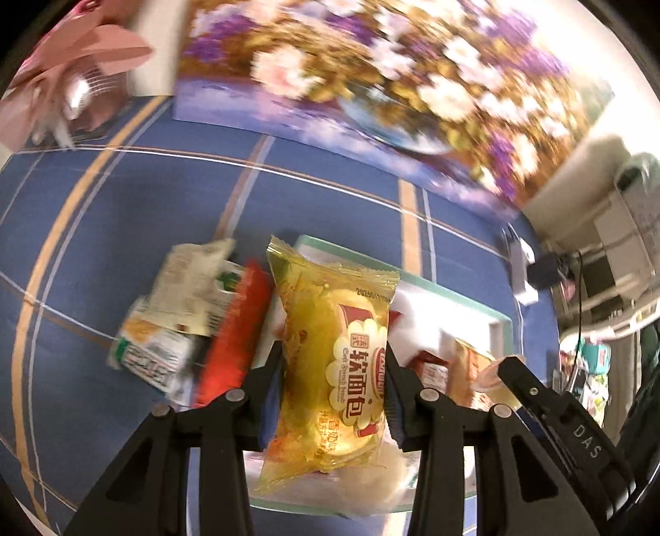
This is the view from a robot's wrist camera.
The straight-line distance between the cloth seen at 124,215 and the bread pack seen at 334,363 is 10.6 in.
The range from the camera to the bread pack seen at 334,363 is 3.6 in.
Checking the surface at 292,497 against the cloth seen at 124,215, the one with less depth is the surface at 292,497.
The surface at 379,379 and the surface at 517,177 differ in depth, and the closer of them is the surface at 379,379.
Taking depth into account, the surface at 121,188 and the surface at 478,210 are 20.7 in apart.
